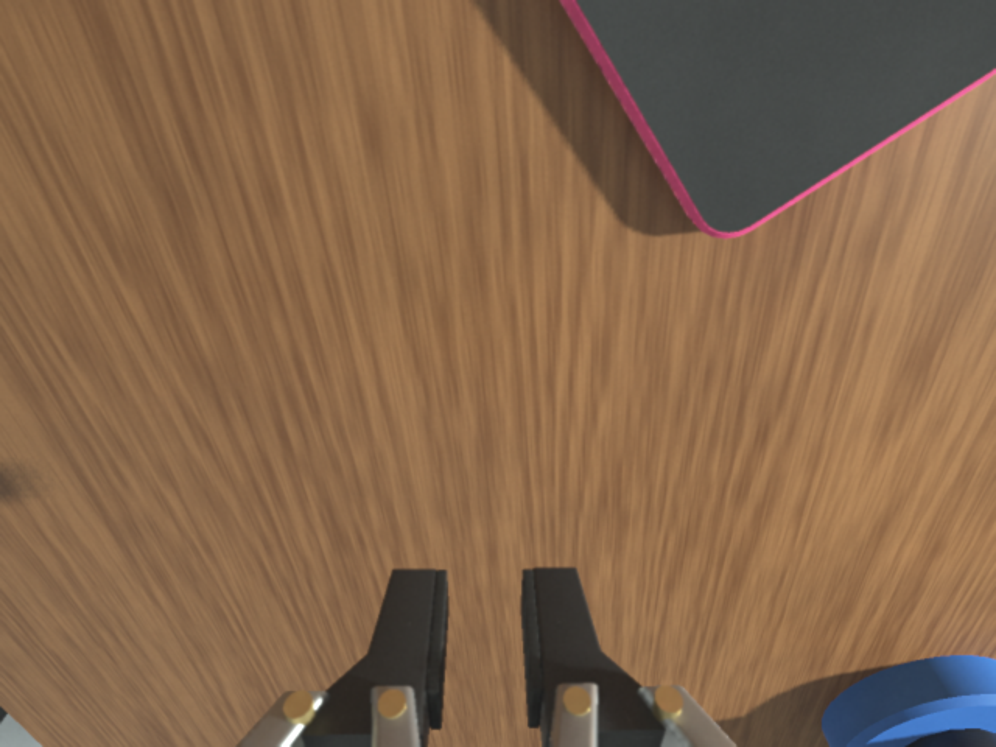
distance, fingertips to the spot at pixel (x=47, y=579) ... 19.4 cm
the spot at pixel (x=363, y=0) side-to-side offset from the gripper axis ... 2.4 cm left
the spot at pixel (x=669, y=659) left/right of gripper ... right
camera range to the spot at pixel (x=669, y=659) ... 25.1 cm
